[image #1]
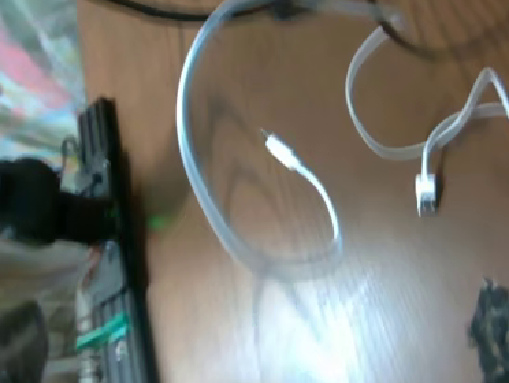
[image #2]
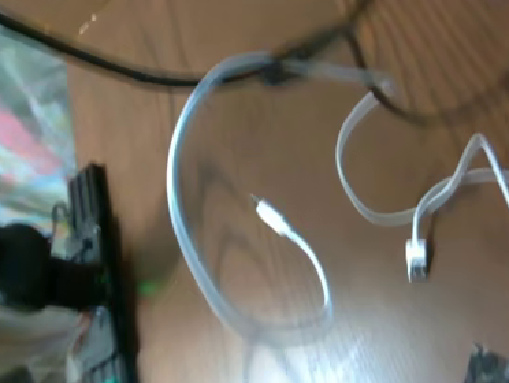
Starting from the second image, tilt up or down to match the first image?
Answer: down
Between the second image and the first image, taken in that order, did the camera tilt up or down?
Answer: down
